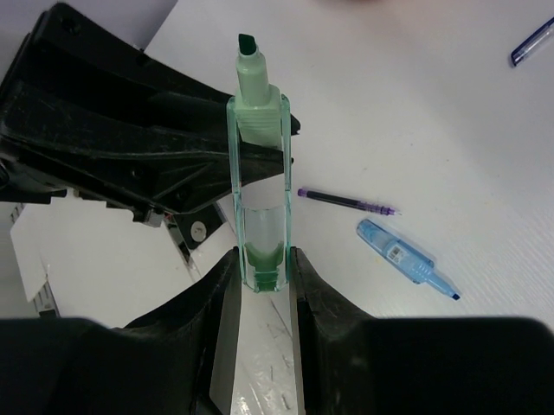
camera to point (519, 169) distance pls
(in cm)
29.5
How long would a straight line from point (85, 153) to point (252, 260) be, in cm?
8.6
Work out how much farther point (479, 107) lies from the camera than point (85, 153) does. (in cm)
16.7
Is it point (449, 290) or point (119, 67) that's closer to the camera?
point (119, 67)
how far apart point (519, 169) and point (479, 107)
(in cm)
6.7
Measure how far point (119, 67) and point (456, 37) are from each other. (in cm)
31.3
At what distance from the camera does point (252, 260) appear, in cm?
14.5
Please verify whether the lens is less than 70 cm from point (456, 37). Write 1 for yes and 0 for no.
1
